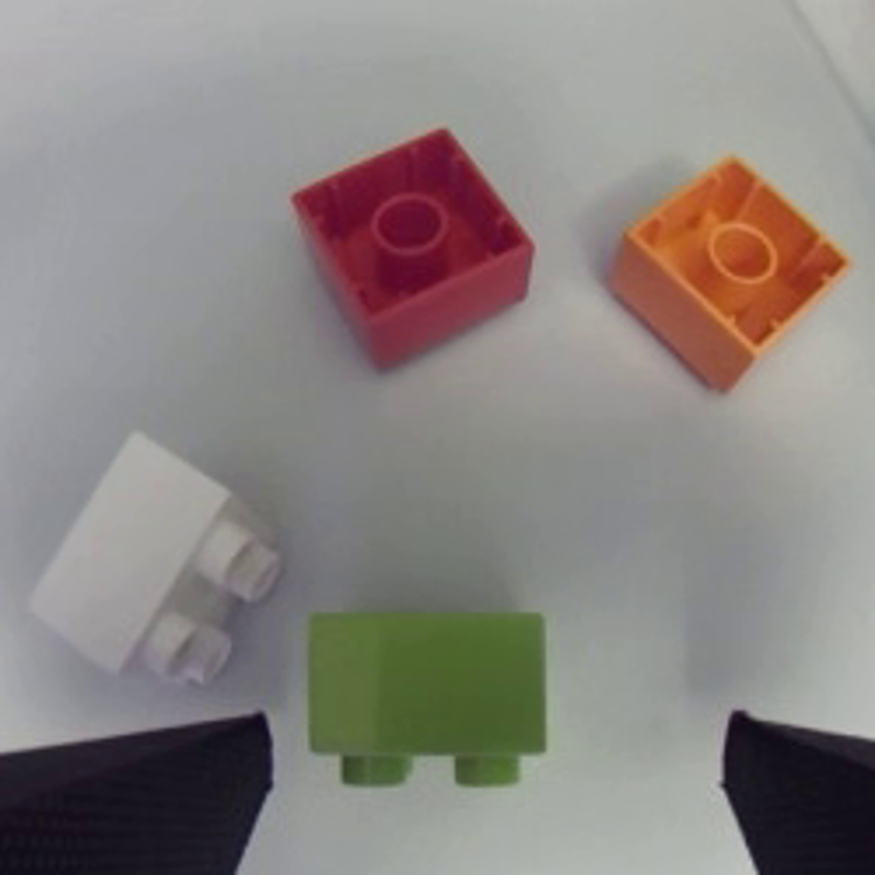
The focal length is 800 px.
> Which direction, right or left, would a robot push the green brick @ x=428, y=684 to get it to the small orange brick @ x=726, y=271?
right
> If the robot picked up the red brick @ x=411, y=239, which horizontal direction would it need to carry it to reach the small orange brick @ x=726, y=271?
right
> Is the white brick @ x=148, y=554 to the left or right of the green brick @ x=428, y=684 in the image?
left
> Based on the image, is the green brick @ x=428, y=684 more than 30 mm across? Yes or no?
no
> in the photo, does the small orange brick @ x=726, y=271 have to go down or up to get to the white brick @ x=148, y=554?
down
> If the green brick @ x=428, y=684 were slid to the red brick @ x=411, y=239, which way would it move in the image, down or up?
up
